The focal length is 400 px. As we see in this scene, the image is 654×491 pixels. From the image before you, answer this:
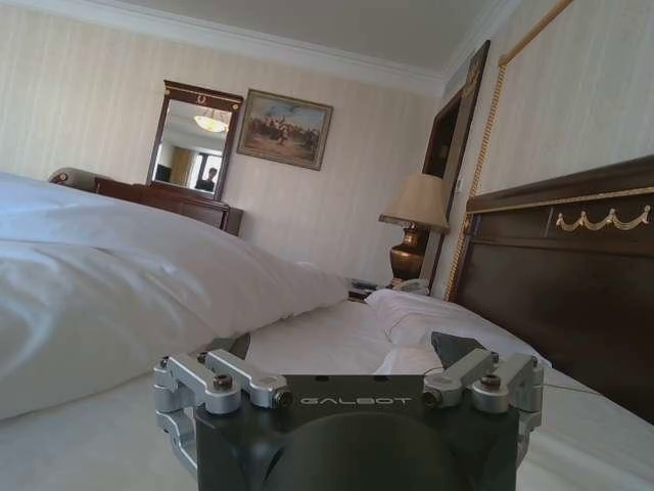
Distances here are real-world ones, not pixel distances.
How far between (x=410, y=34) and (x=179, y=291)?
10.127 ft

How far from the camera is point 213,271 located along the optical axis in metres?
0.797

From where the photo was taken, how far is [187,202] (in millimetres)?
3289

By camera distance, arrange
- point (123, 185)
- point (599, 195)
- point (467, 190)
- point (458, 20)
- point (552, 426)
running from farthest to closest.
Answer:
point (123, 185), point (458, 20), point (467, 190), point (599, 195), point (552, 426)

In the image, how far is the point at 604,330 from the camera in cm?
91.7

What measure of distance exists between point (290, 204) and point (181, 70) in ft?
5.302

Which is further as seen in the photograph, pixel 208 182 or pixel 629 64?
pixel 208 182

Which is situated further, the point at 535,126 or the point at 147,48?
the point at 147,48

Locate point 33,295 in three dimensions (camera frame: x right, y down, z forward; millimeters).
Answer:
(-369, 60, 508)

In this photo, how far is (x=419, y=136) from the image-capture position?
367.6 cm

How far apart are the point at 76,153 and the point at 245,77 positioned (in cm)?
177.2

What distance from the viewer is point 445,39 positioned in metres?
3.052

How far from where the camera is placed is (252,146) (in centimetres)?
372.2

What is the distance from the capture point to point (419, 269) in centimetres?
244.2

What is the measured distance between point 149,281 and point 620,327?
3.199ft

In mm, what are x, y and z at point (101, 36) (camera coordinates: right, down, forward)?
(-2057, -1985, 3717)

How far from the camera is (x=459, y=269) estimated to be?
1.923 metres

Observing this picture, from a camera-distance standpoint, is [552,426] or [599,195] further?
[599,195]

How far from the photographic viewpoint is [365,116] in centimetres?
368.6

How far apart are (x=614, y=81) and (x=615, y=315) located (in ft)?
2.321

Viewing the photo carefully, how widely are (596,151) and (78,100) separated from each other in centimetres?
419.3

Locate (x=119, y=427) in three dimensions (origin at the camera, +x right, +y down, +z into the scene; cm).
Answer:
(-26.0, 23.0, 51.0)

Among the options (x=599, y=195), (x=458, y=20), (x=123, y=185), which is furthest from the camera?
(x=123, y=185)
